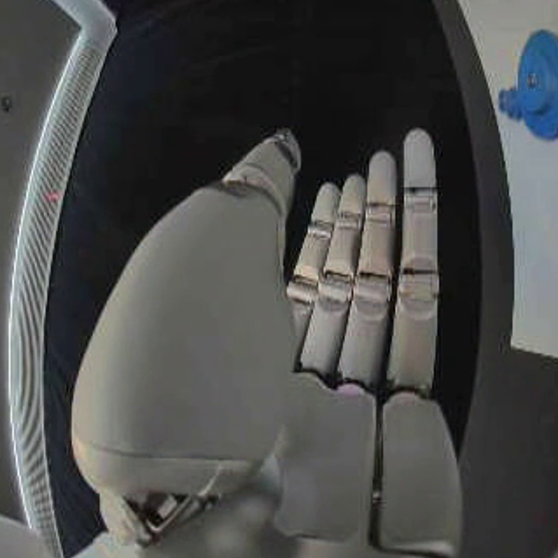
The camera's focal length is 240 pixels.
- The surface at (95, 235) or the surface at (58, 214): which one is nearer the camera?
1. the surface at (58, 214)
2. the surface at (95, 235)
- 2
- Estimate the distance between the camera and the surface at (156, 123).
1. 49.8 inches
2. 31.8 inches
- 2
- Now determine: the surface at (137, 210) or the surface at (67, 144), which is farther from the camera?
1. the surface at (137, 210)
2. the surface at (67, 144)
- 2
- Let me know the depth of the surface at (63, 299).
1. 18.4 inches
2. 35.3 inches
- 2
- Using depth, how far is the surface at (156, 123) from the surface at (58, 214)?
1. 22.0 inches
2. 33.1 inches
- 2
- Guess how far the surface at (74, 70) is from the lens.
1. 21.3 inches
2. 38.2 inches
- 2
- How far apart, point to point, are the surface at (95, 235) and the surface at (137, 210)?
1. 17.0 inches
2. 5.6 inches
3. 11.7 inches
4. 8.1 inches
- 3
